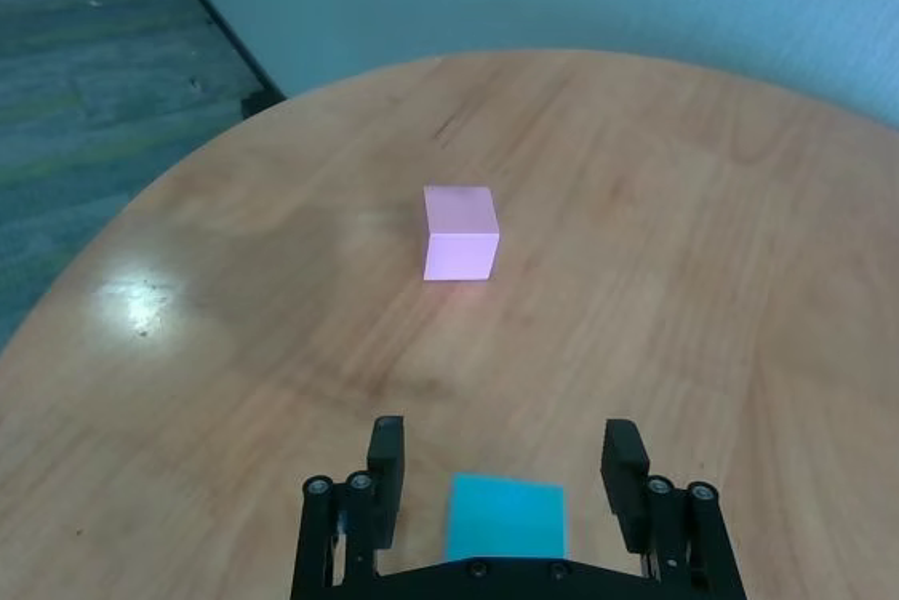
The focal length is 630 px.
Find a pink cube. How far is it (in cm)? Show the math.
Location: (463, 215)
Edges: (461, 186), (461, 279)
Size in pixels = 279 − 186 = 93 px
Physical size ≈ 4.1 cm
Distance = focal length × physical size / size in pixels = 630 × 4.1 / 93 = 27.8 cm
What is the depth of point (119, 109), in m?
1.509
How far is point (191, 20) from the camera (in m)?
1.810
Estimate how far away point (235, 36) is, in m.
1.679
